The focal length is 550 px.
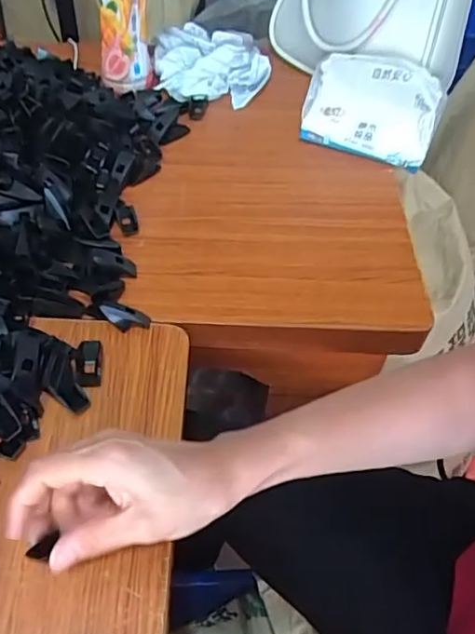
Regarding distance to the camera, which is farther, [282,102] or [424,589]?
[282,102]

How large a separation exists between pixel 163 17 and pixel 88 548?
45.55 inches

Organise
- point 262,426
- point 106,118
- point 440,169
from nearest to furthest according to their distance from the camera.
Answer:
point 262,426
point 106,118
point 440,169

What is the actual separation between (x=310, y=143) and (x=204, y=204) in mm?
152

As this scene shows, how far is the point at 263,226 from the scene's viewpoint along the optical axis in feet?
1.784

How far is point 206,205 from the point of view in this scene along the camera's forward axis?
56.0 centimetres

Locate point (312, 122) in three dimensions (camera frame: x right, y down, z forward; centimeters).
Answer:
(7.5, -20.3, 63.1)

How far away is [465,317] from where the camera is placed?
2.498 feet

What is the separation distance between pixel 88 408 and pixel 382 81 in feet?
1.449

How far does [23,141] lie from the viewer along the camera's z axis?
0.513 meters

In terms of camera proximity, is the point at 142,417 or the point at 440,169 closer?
the point at 142,417

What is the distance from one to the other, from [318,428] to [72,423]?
0.570 ft

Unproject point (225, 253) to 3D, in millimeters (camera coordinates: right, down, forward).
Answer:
(-14, -54, 517)

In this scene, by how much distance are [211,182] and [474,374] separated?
327mm

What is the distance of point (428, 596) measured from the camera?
18.81 inches

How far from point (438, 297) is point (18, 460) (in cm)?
57.1

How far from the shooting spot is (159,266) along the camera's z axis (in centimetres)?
49.9

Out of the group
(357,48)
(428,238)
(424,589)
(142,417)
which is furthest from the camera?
(428,238)

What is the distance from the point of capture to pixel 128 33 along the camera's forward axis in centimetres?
64.4

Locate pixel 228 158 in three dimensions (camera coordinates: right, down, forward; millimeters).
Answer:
(-13, -163, 612)

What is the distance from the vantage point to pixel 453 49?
641 millimetres

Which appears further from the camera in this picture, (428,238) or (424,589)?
(428,238)

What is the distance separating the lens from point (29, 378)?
0.382 m
